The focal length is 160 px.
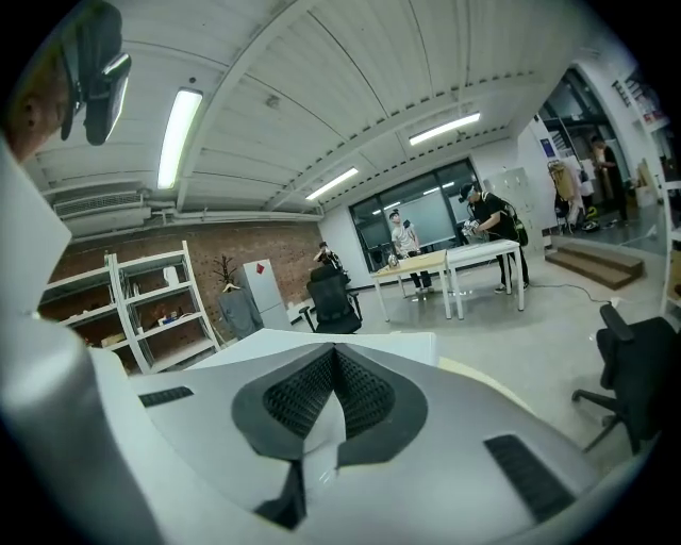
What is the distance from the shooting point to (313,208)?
4.744 m

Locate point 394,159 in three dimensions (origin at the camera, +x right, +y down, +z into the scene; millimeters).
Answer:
(1273, -2453, 3122)

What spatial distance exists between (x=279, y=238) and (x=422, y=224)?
3717mm

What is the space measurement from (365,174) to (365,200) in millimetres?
945

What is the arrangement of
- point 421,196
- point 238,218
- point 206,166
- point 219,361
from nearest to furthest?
1. point 219,361
2. point 206,166
3. point 238,218
4. point 421,196

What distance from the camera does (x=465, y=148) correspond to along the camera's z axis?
261.0 cm

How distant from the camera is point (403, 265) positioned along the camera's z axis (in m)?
2.149

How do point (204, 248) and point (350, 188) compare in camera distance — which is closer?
point (204, 248)

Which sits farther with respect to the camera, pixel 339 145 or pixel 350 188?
pixel 350 188

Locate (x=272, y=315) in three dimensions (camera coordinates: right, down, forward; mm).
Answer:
(-1132, 835, 2641)

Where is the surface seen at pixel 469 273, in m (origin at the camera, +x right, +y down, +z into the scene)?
(2.973, 0.117, 3.036)

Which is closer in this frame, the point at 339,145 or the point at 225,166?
the point at 225,166

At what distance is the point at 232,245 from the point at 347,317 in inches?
104.47

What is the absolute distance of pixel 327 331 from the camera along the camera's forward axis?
5.803 feet

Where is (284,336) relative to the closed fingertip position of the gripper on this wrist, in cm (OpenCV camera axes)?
(-11.7, 10.8, 24.1)

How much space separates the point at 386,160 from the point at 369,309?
325.9 centimetres

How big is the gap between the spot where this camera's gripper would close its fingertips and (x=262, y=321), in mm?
2790

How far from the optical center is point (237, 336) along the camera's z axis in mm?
2176

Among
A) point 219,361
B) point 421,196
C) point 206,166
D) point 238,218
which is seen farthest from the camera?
point 421,196

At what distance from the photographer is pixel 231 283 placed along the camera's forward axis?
7.663 feet

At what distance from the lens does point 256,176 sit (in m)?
2.393

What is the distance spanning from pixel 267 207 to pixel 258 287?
204.3cm

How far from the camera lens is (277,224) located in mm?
3872

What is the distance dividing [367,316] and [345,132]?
3.062 meters

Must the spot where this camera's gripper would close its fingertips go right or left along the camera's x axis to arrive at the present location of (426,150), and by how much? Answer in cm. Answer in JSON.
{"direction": "right", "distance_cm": 201.0}

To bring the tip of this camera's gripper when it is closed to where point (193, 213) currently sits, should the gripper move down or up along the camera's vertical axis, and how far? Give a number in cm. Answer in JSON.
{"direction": "up", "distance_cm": 93.4}

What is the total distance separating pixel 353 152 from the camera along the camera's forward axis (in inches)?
89.71
